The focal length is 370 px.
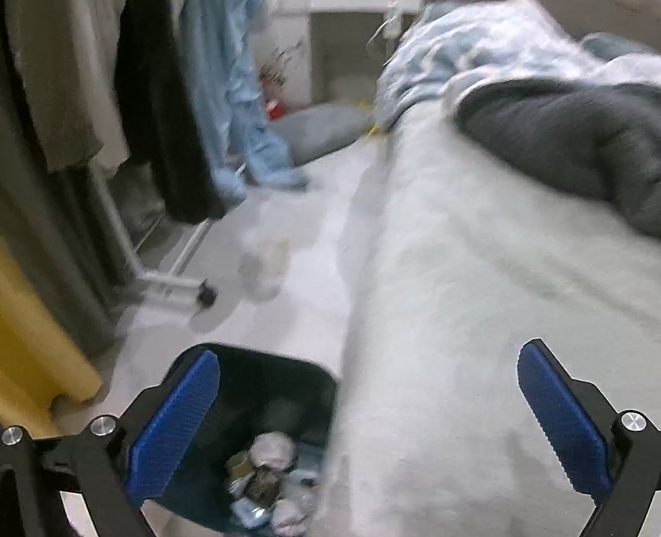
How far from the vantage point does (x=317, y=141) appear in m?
1.34

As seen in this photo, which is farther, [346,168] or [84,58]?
[346,168]

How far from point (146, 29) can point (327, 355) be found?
692 millimetres

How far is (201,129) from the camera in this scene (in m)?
0.99

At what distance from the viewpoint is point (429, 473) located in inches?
7.75

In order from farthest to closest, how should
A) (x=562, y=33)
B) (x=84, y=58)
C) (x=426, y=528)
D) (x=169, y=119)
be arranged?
(x=562, y=33), (x=169, y=119), (x=84, y=58), (x=426, y=528)

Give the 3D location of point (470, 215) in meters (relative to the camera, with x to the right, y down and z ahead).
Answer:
(0.148, -0.055, 0.374)

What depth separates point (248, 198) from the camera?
1.21 m

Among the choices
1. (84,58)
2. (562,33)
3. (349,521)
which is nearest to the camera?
(349,521)

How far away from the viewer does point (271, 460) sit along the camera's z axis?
57.4 cm

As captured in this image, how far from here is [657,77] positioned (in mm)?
857

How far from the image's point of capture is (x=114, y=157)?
501mm

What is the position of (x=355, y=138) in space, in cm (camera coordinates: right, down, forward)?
(9.3, -51.9, 142.7)

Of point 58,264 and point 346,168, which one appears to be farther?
point 346,168

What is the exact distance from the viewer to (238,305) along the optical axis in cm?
88.4

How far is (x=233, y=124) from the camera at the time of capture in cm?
117.1

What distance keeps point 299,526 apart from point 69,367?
20.53 inches

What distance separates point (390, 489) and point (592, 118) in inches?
15.42

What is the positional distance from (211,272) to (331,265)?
1.066 feet

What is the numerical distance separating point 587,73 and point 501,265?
79.0cm

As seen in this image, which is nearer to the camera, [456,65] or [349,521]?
[349,521]

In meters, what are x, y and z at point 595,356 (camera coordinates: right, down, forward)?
(0.201, 0.073, 0.230)

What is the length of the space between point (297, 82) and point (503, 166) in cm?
133.0
